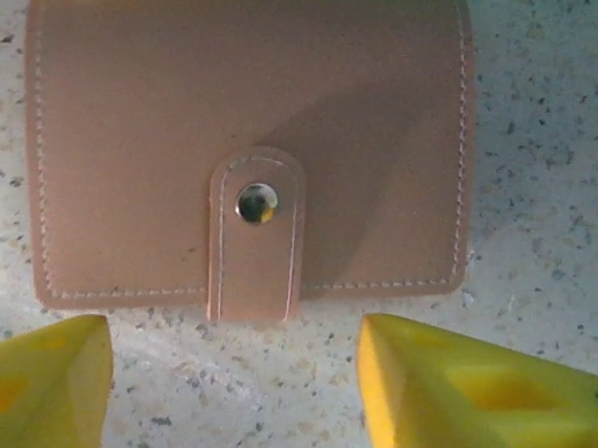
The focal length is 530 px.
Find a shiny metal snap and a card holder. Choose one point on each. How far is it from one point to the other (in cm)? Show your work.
Shiny metal snap: at (258, 204), depth ~ 12.1 cm
Card holder: at (197, 114), depth ~ 12.1 cm
Difference across the image ~ 2.5 cm
Depth difference = 12.1 - 12.1 = 0.0 cm
Total distance = sqrt(difference across the image**2 + depth difference**2) = sqrt(2.5**2 + 0.0**2) = 2.5 cm
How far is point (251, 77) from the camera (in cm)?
12.1
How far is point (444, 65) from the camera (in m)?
0.123
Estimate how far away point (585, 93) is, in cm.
14.4
